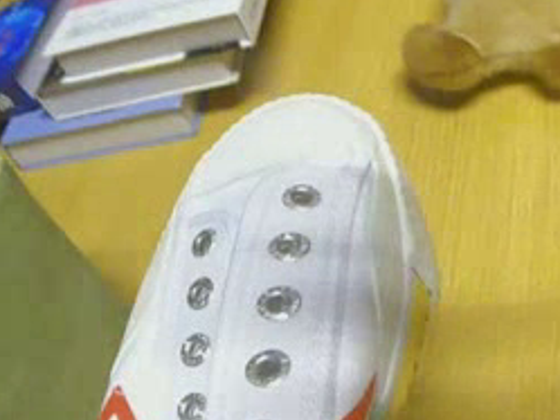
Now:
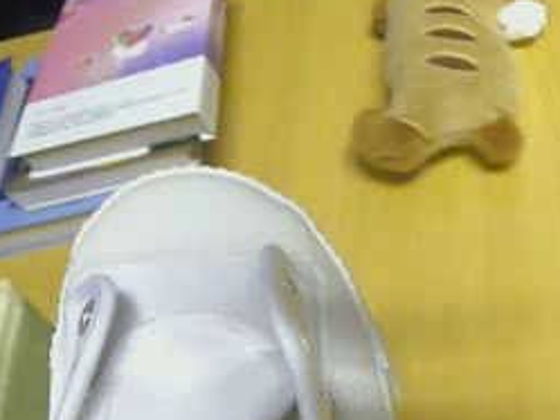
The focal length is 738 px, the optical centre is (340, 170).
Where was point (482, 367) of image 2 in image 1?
[519, 306]
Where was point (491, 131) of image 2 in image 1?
[554, 55]
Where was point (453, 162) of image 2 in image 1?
[511, 89]
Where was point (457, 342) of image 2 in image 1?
[494, 276]
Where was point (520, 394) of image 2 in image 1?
out of view
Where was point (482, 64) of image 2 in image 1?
out of view
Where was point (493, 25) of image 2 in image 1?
out of view
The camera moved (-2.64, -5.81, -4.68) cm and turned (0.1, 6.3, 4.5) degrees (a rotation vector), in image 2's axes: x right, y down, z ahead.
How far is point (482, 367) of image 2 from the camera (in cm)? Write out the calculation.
Match in image 1: (519, 306)
Lens distortion: too large to triangulate
Estimated depth ≈ 40.3 cm
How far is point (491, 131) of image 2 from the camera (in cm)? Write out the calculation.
Match in image 1: (554, 55)
Lens distortion: too large to triangulate
Estimated depth ≈ 48.5 cm
